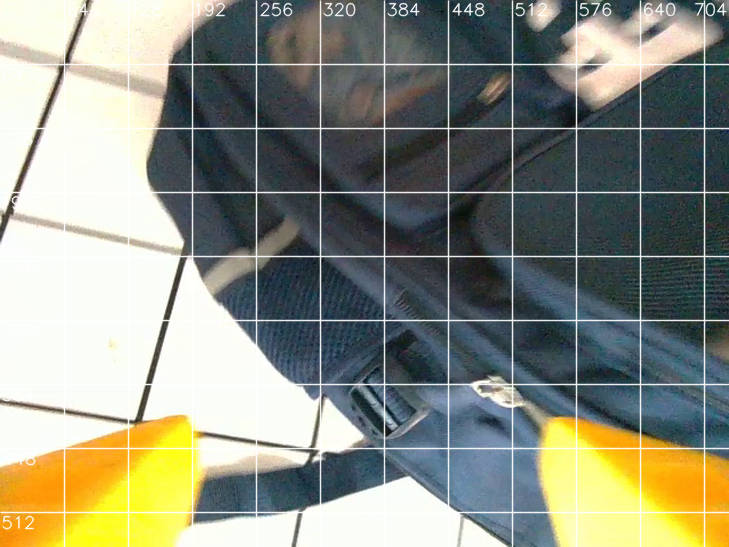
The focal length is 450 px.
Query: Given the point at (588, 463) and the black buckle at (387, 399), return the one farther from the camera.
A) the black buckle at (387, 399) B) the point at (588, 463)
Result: A
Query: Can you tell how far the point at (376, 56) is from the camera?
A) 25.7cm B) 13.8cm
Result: A
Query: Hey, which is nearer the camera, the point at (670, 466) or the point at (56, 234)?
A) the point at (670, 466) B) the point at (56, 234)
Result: A
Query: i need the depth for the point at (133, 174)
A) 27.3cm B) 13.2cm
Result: A
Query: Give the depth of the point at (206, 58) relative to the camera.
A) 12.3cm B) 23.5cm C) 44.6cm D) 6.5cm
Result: B
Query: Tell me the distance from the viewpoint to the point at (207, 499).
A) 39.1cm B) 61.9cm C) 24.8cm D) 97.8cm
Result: C
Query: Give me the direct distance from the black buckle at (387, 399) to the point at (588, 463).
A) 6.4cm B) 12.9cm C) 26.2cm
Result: B
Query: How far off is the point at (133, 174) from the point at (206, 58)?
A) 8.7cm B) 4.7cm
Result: A
